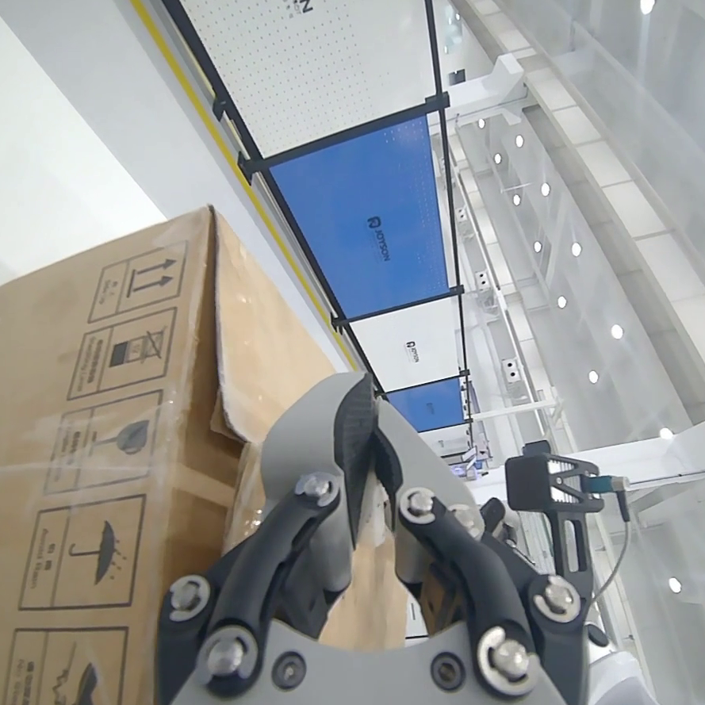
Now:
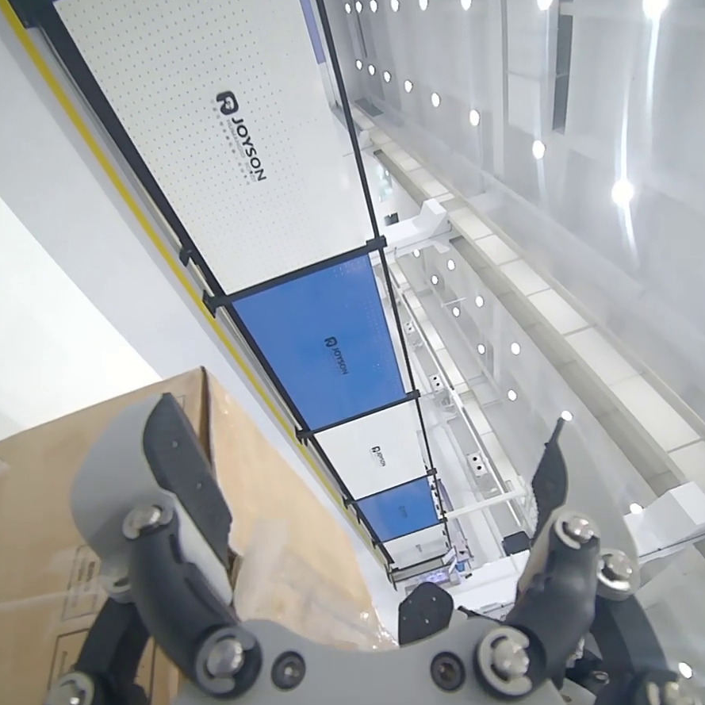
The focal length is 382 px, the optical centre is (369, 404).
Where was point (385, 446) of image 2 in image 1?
[420, 342]
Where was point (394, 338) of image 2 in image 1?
[444, 225]
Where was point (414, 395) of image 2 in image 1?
[457, 291]
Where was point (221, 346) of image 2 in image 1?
[255, 215]
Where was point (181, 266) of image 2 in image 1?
[215, 120]
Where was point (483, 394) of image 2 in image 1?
[530, 298]
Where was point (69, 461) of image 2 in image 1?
[57, 315]
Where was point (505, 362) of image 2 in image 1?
[562, 263]
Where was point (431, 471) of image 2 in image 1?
[464, 372]
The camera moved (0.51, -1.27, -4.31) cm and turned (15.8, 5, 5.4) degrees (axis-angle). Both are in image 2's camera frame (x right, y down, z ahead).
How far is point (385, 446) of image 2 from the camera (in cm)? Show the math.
In image 1: (420, 342)
Lens distortion: small
With the camera's turn undone = (420, 342) rotated by (-15.8, -5, -5.4) degrees = (385, 445)
Disparity in y = 445 − 446 = -1 px, too small to triangulate
Depth ≈ 379.2 cm
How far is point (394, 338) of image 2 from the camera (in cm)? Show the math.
In image 1: (444, 225)
Lens distortion: small
With the camera's turn undone = (444, 225) rotated by (-15.8, -5, -5.4) degrees = (394, 339)
Disparity in y = 339 − 338 = 1 px, too small to triangulate
Depth ≈ 285.9 cm
